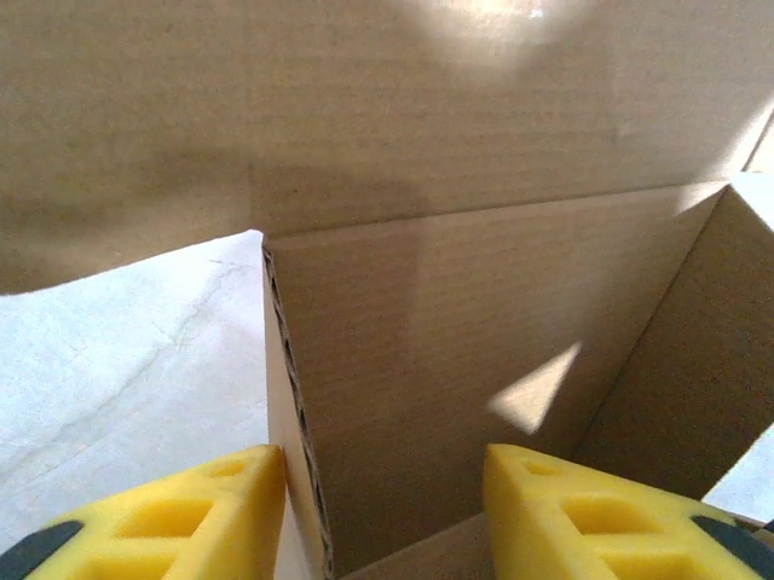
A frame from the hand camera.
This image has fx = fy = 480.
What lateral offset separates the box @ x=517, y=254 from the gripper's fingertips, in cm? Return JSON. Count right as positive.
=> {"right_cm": 3.3}
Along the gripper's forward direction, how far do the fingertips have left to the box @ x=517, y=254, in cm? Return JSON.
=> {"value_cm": 4.1}
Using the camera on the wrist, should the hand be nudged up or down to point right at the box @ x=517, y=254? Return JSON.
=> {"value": "up"}
